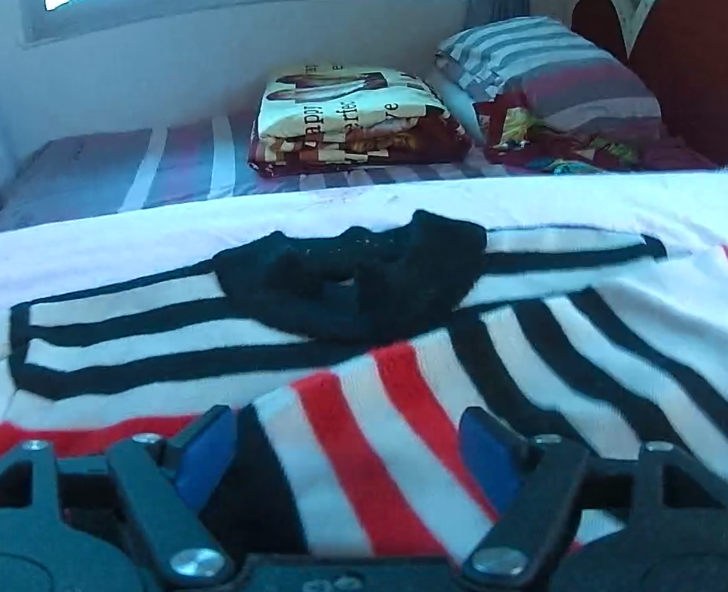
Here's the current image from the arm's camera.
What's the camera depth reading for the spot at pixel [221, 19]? Approx. 1431 mm
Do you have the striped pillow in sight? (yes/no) Yes
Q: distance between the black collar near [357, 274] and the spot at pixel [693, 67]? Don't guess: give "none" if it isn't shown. Approx. 1475 mm
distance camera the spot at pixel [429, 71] Approx. 1660 mm
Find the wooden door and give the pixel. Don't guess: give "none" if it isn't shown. none
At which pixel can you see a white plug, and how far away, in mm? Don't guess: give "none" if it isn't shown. none
